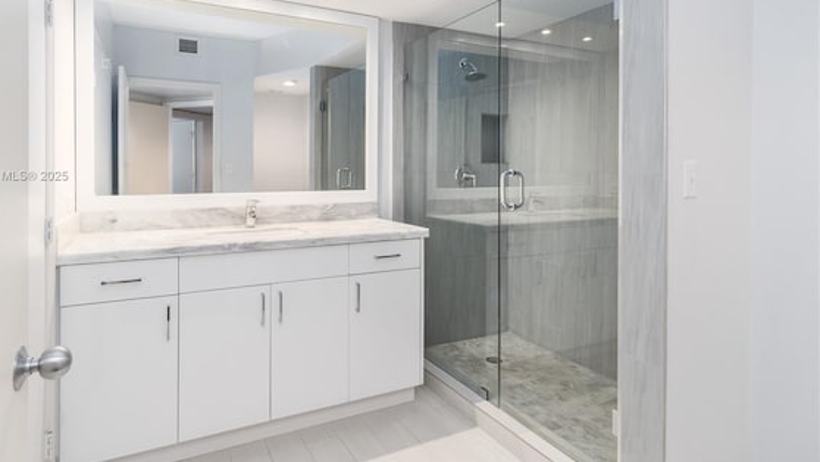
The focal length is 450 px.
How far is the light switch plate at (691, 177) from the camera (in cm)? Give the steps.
Opposite edges: (690, 160), (690, 199)
True size ~ 13.0 cm
Apparent size = 199 - 160 = 39 px
Depth = focal length * true size / apparent size = 450 * 13.0 / 39 = 150.0 cm
